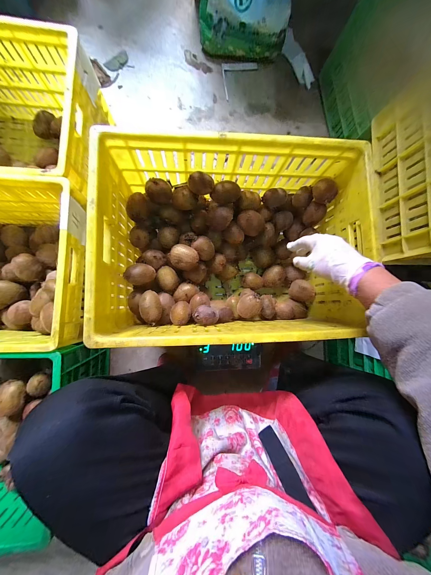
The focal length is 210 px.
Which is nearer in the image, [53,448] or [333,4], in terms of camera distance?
[53,448]

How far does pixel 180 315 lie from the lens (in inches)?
17.51

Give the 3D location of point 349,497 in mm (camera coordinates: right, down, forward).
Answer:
(181, 282, 286)

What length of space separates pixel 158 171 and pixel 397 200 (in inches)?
19.88

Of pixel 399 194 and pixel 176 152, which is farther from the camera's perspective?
pixel 399 194

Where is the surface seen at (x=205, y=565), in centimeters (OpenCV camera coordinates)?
(-0.8, 23.9, 18.3)

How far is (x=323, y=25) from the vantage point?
0.80 metres

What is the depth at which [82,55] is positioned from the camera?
19.82 inches

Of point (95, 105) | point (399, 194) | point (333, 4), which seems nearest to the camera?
point (399, 194)

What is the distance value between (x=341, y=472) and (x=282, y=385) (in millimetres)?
256

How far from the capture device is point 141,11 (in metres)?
0.80

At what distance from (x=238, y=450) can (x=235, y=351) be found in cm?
22.9

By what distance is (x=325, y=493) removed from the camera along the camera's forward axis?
30.2cm

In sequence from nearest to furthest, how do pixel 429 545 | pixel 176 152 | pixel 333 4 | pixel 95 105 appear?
pixel 429 545
pixel 176 152
pixel 95 105
pixel 333 4

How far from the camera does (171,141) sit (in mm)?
372

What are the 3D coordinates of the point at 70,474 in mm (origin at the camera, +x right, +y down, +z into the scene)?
(-182, 233, 265)

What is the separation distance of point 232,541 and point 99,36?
135.2 centimetres

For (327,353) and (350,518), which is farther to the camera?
(327,353)

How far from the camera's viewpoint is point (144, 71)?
766mm

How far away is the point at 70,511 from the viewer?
26.7 centimetres

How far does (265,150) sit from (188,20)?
2.872ft

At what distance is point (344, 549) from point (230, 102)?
1111 mm

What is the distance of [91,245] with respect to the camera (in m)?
0.32
